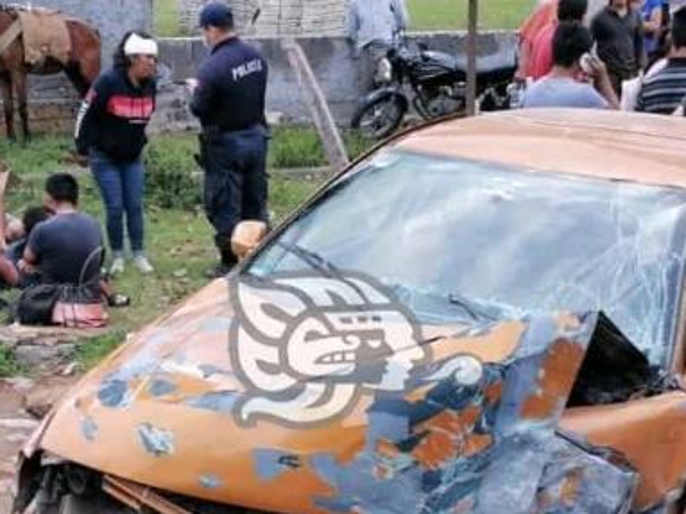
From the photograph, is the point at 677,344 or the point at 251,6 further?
the point at 251,6

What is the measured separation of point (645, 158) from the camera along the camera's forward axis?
14.8 ft

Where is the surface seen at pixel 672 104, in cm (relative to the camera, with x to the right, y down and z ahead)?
(179, -82, 701)

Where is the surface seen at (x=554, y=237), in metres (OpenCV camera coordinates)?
(0.69, -0.06, 4.20)

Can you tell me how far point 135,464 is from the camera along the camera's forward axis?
3.33 metres

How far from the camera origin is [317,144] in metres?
12.8

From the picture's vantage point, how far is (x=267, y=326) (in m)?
3.94

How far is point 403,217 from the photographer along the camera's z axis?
4449 millimetres

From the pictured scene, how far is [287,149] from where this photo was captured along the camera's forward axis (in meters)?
12.5

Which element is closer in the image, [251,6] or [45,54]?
[45,54]

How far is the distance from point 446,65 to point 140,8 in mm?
3290

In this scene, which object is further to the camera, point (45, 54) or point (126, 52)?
point (45, 54)

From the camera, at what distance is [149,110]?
345 inches

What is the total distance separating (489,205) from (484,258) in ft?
0.88

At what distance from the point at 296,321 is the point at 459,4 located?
2061 centimetres

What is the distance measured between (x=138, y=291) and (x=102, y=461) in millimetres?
5273

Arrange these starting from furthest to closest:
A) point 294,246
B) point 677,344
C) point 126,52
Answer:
1. point 126,52
2. point 294,246
3. point 677,344

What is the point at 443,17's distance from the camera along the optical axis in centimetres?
2146

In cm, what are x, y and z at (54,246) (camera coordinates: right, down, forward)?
(-175, -6, 781)

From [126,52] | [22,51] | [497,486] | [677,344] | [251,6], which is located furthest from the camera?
[251,6]

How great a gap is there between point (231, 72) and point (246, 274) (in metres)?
4.00

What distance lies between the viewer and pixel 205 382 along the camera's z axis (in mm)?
3550

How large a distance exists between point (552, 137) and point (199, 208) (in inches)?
260
